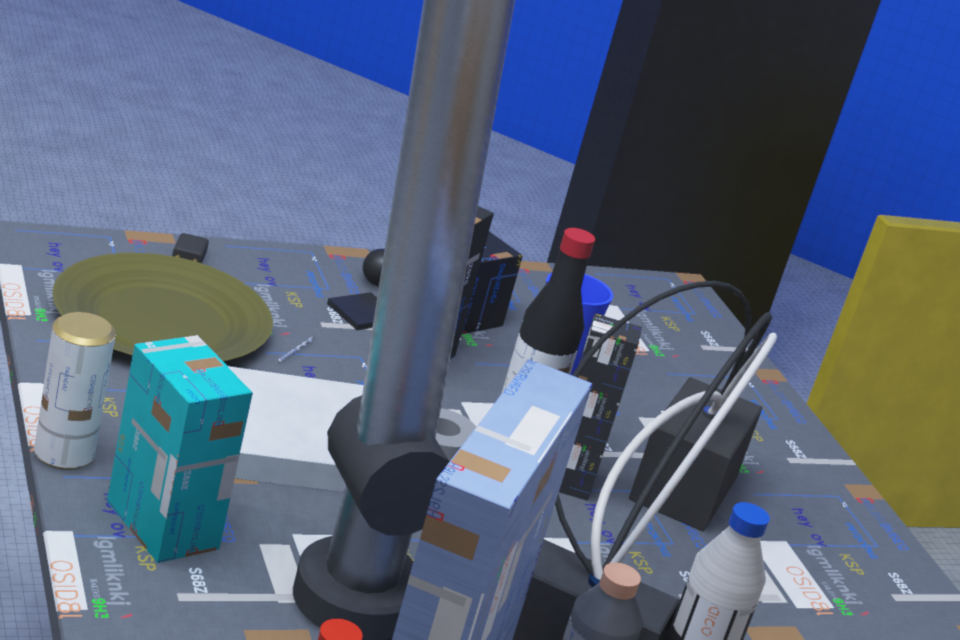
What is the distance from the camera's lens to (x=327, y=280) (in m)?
2.03

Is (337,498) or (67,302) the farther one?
(67,302)

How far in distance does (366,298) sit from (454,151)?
28.31 inches

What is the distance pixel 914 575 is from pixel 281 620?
660 millimetres

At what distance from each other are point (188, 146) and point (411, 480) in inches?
102.31

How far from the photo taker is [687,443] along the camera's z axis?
1.72 m

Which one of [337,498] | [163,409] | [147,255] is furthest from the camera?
[147,255]

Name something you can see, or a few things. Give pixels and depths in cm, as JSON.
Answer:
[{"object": "tile", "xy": [355, 309], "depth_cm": 196.5}, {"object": "box", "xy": [600, 402], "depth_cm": 170.2}]

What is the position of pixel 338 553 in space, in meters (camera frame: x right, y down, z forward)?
(-0.115, 0.190, 1.475)

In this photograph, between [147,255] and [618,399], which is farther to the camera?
[147,255]

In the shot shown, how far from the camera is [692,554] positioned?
1.71 metres

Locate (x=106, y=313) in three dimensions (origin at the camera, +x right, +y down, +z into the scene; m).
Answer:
(-0.378, -0.007, 1.835)

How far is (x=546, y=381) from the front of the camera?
1329 mm

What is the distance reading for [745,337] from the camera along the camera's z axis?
161.1 cm

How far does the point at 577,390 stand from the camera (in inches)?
52.31

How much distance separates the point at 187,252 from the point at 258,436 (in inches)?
14.82

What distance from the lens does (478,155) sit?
4.275ft

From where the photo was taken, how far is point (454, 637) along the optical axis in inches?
48.05
